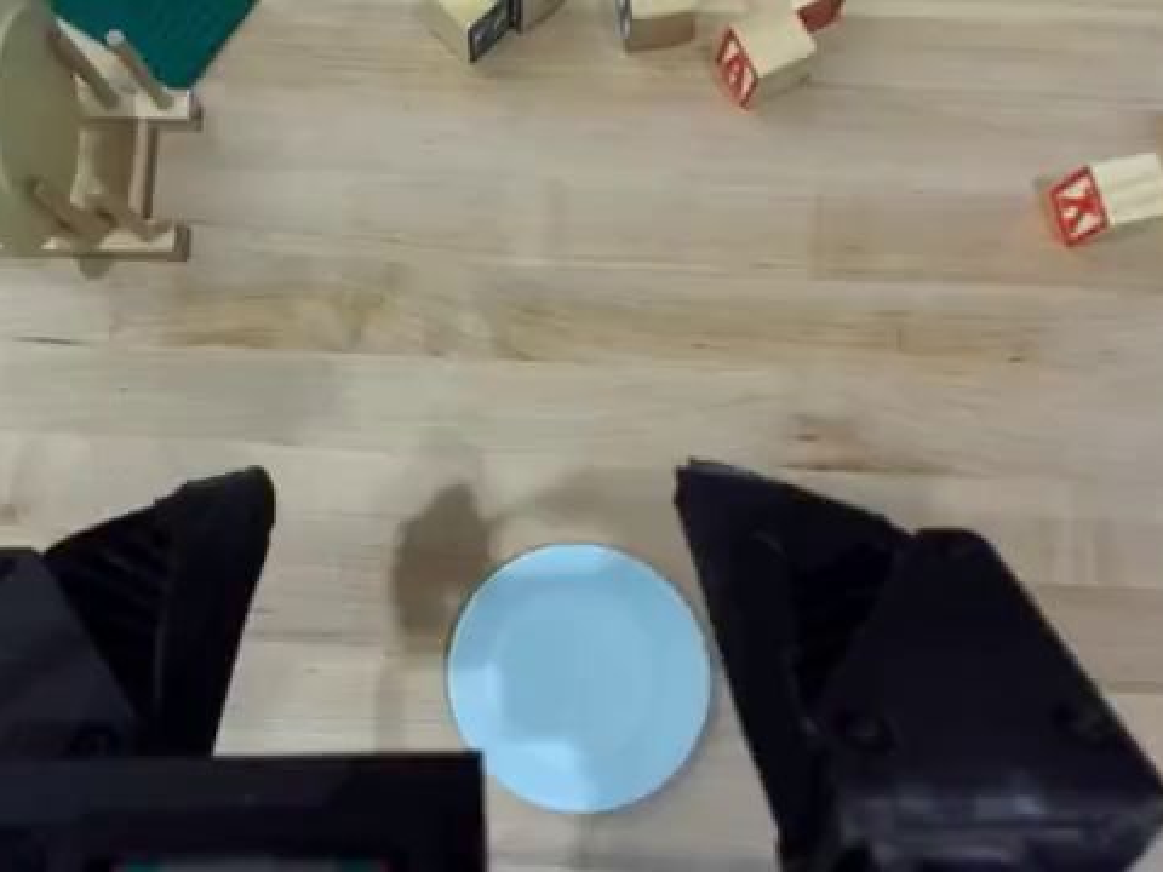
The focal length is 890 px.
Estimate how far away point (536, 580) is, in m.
0.398
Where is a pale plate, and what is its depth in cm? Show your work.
Location: (585, 674)
Edges: (580, 546), (580, 812)
Size in the image = 812 - 546 = 266 px
Actual size ≈ 11.4 cm
Distance from the camera = focal length × actual size / size in the image = 890 × 11.4 / 266 = 38.1 cm
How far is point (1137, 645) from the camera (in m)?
0.390
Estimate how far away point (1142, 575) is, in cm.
39.4
